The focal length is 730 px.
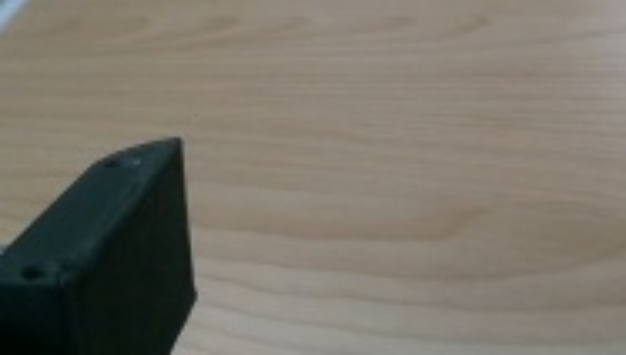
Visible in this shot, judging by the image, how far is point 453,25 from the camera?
0.292 m

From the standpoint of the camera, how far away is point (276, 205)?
0.258 meters

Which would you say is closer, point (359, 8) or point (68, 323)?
point (68, 323)

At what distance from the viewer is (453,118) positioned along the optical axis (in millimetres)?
260

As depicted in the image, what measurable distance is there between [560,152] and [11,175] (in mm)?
219

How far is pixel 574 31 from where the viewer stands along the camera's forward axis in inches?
10.64

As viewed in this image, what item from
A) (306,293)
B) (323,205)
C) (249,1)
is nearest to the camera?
(306,293)

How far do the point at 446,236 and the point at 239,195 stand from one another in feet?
0.259

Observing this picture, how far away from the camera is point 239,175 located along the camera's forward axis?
10.71 inches

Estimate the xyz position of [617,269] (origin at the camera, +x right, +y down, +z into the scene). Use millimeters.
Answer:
(88, 26, 204)

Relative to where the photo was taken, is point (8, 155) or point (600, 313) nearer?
point (600, 313)

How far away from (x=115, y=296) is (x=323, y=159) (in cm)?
19.2

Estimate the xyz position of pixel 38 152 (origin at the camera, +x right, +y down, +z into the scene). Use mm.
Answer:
(-115, -11, 317)

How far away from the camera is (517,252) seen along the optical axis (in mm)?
217

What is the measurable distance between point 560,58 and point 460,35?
0.143 ft

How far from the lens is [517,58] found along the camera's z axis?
0.270 metres

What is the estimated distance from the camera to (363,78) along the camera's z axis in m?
0.287

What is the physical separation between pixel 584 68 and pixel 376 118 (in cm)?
7.8

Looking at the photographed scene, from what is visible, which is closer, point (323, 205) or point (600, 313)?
point (600, 313)

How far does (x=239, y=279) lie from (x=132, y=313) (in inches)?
6.43

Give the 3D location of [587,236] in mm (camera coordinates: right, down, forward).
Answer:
(83, 18, 213)

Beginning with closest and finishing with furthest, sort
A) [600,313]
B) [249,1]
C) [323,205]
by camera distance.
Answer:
[600,313] < [323,205] < [249,1]

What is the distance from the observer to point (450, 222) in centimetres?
23.1
